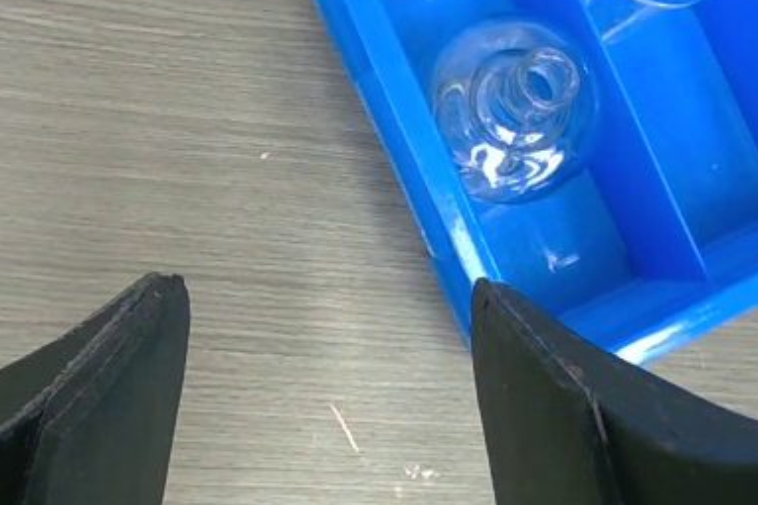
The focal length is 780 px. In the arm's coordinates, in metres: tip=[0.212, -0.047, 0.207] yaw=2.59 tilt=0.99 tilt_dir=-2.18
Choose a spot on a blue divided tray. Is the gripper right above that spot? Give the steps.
Blue divided tray: pixel (727, 189)
Where the gripper would land: (287, 288)
Offset right in the picture ≈ 0.208 m
Offset up in the picture ≈ 0.047 m
Picture right, in the arm's axes = (cos(yaw), sin(yaw)) = (cos(2.59), sin(2.59)) = (-0.852, 0.524)
Picture up, in the arm's axes = (-sin(yaw), cos(yaw)) = (-0.524, -0.852)
Move = offset right × picture right + offset up × picture up = 0.208 × (-0.852, 0.524) + 0.047 × (-0.524, -0.852) = (-0.202, 0.069) m
Target = tip + move = (0.212, -0.047) + (-0.202, 0.069) = (0.010, 0.022) m
Length of the move = √((-0.202)² + 0.069²) = 0.213 m
Lined up (within 0.02 m)? 0.213 ≥ 0.02, so no
